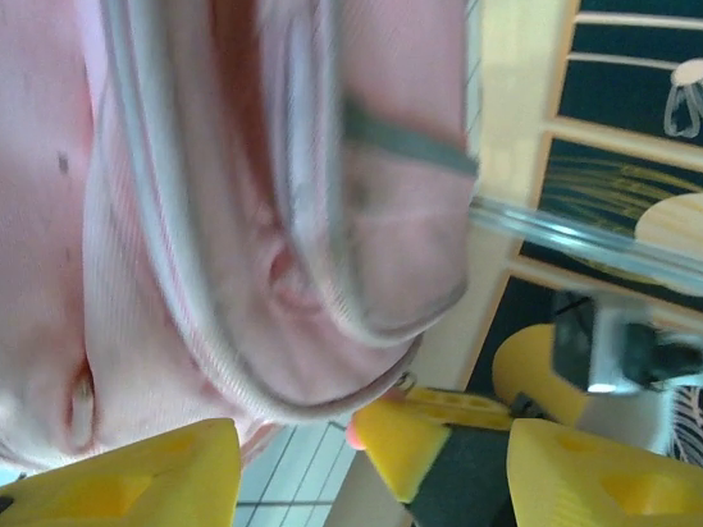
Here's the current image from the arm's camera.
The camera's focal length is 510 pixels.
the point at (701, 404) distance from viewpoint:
30.4 in
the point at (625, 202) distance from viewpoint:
31.1 in
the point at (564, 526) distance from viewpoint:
2.6 in
